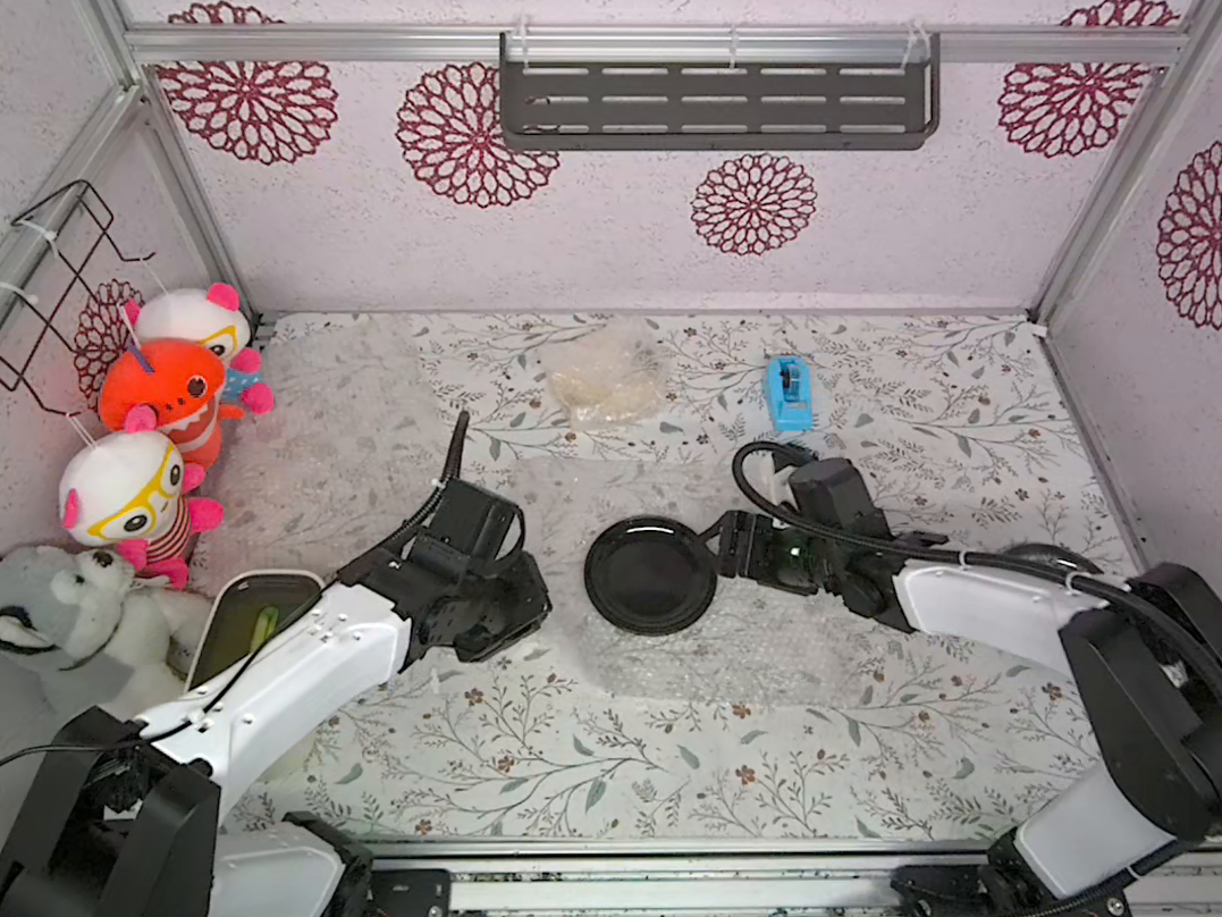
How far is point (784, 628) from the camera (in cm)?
93.4
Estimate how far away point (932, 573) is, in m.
0.644
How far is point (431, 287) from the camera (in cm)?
124.7
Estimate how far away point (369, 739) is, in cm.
85.7
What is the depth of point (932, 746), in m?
0.855
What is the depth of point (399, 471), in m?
1.071
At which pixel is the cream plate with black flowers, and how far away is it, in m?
(603, 371), 1.117 m
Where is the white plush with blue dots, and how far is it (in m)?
(212, 318), 0.959 m
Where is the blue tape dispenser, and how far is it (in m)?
(791, 381), 1.106 m
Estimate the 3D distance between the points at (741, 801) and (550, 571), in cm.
31.6
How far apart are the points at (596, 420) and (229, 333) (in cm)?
45.0
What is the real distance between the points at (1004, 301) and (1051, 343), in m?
0.096
